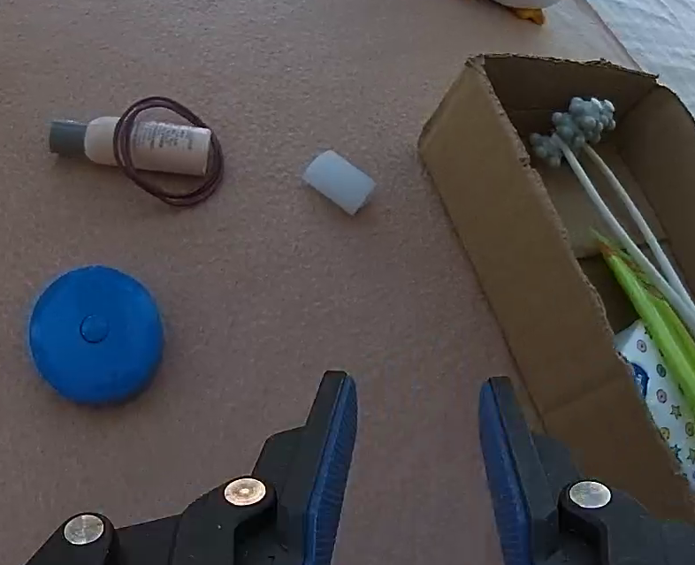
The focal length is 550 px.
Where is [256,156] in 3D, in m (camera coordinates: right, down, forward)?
(-0.043, -0.057, 0.246)

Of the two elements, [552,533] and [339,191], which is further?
[339,191]

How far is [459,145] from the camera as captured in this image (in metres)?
0.241

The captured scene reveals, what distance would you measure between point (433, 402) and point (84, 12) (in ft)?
0.896

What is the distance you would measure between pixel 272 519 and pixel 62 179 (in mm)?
188

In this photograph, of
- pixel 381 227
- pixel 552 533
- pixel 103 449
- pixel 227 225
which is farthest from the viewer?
pixel 381 227

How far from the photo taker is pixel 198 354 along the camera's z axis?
19.8cm

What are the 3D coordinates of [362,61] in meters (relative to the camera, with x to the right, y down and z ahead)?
(0.006, -0.128, 0.300)

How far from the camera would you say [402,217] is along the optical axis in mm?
256

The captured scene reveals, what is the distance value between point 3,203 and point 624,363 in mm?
250

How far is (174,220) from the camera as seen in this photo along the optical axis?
21.8 centimetres

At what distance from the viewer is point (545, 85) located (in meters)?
0.264

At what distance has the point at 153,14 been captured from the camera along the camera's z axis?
268 millimetres

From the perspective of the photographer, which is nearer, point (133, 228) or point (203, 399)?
point (203, 399)

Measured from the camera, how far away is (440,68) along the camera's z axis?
31.9 centimetres

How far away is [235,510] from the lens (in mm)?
79

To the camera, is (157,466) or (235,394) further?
(235,394)

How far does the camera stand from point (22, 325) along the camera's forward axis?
0.179 metres

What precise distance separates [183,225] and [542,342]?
156mm

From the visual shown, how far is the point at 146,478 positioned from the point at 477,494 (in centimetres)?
12.6

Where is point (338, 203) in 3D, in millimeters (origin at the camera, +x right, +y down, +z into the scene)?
(-4, -35, 242)

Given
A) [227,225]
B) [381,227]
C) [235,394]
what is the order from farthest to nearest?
[381,227] > [227,225] > [235,394]

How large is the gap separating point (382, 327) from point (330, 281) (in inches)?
1.14
